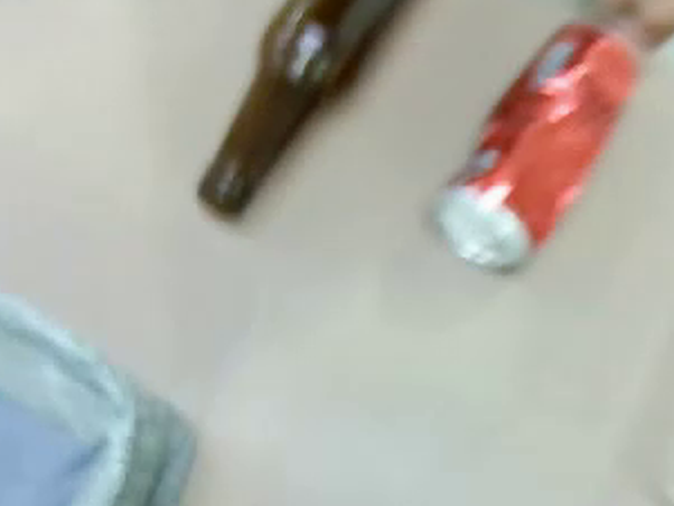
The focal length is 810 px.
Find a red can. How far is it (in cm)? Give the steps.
Position in the image: (543, 139)
Endpoints: (491, 117), (587, 174)
Size in the image = √((587 − 491)² + (174 − 117)²) = 112 px
Actual size ≈ 5.5 cm
Distance from the camera = focal length × actual size ÷ size in the image = 810 × 5.5 ÷ 112 = 39.8 cm
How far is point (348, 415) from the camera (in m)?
0.37
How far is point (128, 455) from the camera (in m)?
0.27
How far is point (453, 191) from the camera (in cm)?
38.9
